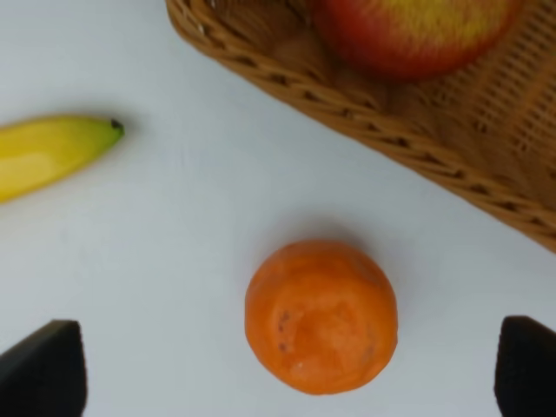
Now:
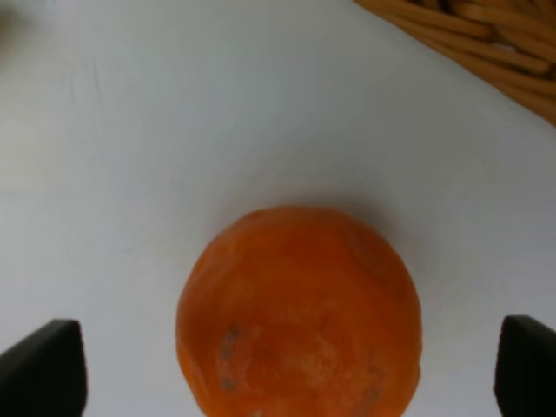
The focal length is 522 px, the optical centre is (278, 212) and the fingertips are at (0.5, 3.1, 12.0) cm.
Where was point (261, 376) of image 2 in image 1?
[302, 342]
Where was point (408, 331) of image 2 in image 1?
[388, 312]
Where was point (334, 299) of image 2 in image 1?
[345, 295]
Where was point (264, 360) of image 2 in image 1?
[304, 332]
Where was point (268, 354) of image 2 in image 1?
[306, 329]
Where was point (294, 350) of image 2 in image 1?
[322, 326]
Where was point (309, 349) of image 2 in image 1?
[331, 325]
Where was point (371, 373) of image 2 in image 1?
[368, 338]
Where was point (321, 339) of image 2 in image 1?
[338, 319]
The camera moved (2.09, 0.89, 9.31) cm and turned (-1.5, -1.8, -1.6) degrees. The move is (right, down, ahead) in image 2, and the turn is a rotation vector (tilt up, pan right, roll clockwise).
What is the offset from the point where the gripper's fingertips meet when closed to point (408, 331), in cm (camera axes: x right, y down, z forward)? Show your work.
In image 1: (388, 312)
Lens distortion: small
With the camera's turn undone = (388, 312) rotated by (1.5, 1.8, 1.6) degrees = (402, 302)
Disparity in y = 302 - 331 = -29 px
Pixels from centre = 302 - 212 = 90 px
Depth = (focal length × move down - pixels from centre × move ahead) / disparity = (522 × 0.89 - 90 × 9.31) / (-29) = (464.58 - 837.9) / (-29) = -373.32 / (-29) = 12.9 cm
Right of the camera = (x - centre x) × depth / focal length = (408 - 278) × 12.9 / 522 = 3.2 cm
Down from the camera = (y - centre y) × depth / focal length = (331 - 212) × 12.9 / 522 = 2.9 cm
From the fingertips = (right, down, depth) - fingertips = (3.2, 2.9, 12.9) - (0.5, 3.1, 12.0) = (2.7, -0.2, 0.9) cm
Would closing now pinch that exact spot? maybe
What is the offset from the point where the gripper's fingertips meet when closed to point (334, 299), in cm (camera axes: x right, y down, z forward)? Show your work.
In image 1: (345, 295)
Lens distortion: small
With the camera's turn undone = (345, 295) rotated by (1.5, 1.8, 1.6) degrees = (359, 283)
Disparity in x = 359 - 334 = 25 px
Pixels from centre = 359 - 278 = 81 px
Depth = (focal length × move right - pixels from centre × move ahead) / disparity = (522 × 2.09 - 81 × 9.31) / 25 = (1090.98 - 754.11) / 25 = 336.87 / 25 = 13.5 cm
Right of the camera = (x - centre x) × depth / focal length = (334 - 278) × 13.5 / 522 = 1.4 cm
Down from the camera = (y - centre y) × depth / focal length = (299 - 212) × 13.5 / 522 = 2.2 cm
From the fingertips = (right, down, depth) - fingertips = (1.4, 2.2, 13.5) - (0.5, 3.1, 12.0) = (0.9, -0.9, 1.5) cm
Would closing now pinch that exact spot? no
